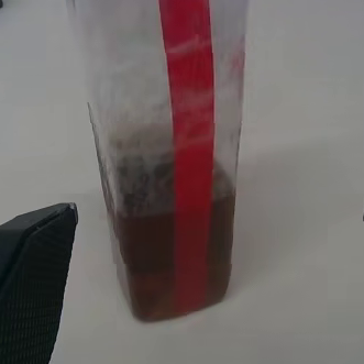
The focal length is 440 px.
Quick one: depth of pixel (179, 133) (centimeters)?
I'd estimate 12.5 centimeters.
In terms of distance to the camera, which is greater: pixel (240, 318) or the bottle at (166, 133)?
Farther: pixel (240, 318)
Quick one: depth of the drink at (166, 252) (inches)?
The camera is 5.9 inches from the drink at (166, 252).
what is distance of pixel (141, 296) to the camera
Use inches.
Roughly 6.4 inches.
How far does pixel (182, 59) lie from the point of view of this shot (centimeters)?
Pixel (182, 59) sits about 11.1 centimeters away.
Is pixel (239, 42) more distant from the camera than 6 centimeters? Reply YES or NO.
YES.
